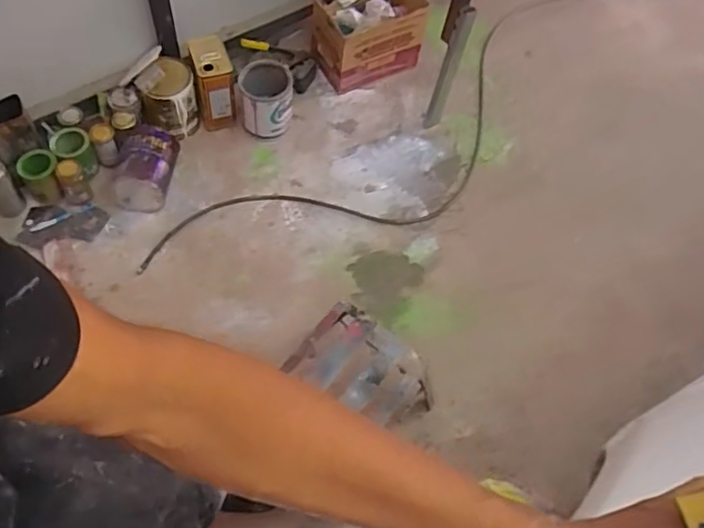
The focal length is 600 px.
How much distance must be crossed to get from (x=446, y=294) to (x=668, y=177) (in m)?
0.855

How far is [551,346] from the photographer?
1726 mm

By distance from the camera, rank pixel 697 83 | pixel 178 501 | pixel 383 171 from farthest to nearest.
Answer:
pixel 697 83, pixel 383 171, pixel 178 501

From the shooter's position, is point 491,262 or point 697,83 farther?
point 697,83

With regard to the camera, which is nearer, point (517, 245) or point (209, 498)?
point (209, 498)

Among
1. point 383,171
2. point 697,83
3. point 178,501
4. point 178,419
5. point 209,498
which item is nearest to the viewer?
point 178,419

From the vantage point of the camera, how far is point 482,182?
190.3cm

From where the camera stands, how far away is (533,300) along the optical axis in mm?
1757

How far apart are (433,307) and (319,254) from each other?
0.361 metres

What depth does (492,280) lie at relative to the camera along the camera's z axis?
5.780 ft

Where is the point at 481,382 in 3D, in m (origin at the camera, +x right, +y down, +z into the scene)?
(0.341, 0.311, 1.668)

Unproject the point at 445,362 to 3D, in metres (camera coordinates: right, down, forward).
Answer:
(0.246, 0.258, 1.666)

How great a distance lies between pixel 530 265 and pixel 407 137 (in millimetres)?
566

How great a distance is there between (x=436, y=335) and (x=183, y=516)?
100.0 cm

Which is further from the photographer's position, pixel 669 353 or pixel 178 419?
pixel 669 353

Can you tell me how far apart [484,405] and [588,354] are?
1.112 ft

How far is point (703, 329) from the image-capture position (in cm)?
186.7

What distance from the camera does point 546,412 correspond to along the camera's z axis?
1.675 m

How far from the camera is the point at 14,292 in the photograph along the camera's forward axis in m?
0.267

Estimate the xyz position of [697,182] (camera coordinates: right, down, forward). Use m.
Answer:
(1.120, -0.274, 2.019)

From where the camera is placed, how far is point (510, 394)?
1.669 metres

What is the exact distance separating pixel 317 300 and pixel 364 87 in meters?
0.783

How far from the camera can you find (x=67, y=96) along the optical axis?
1737 millimetres
